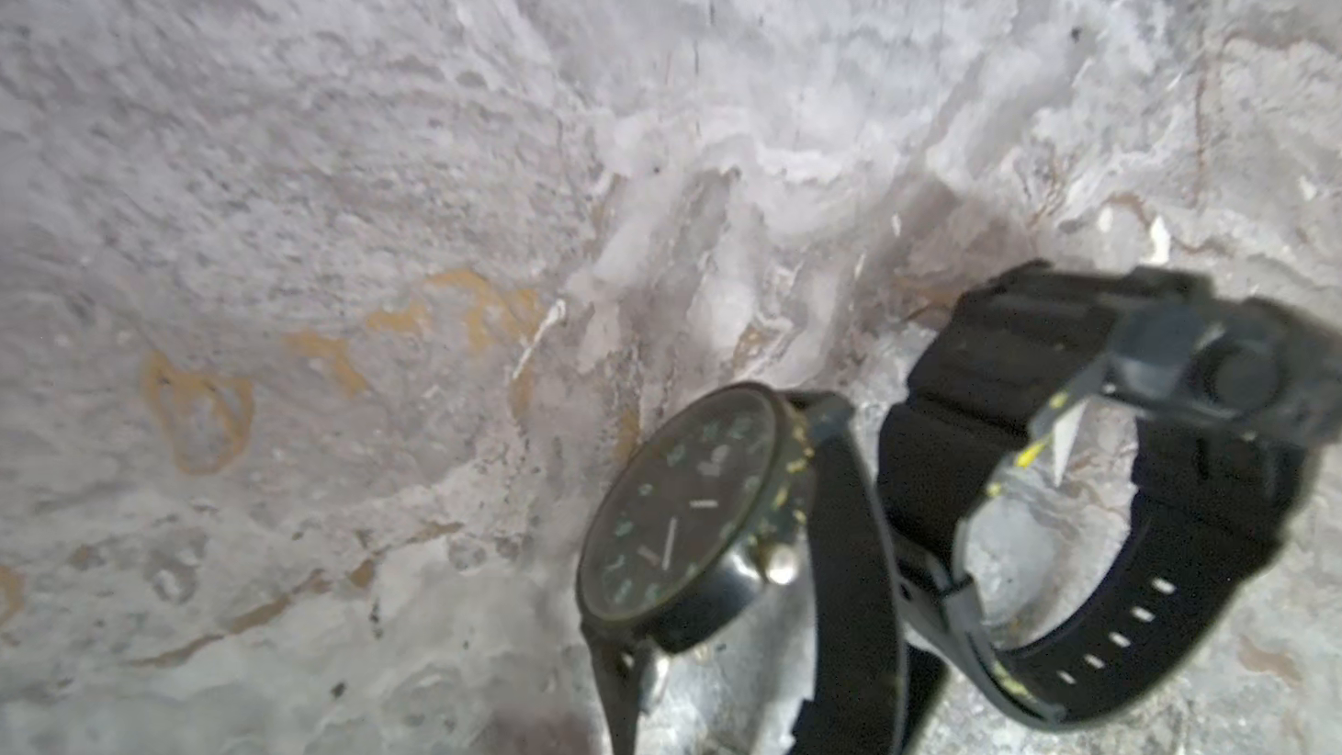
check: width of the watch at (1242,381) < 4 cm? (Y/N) N
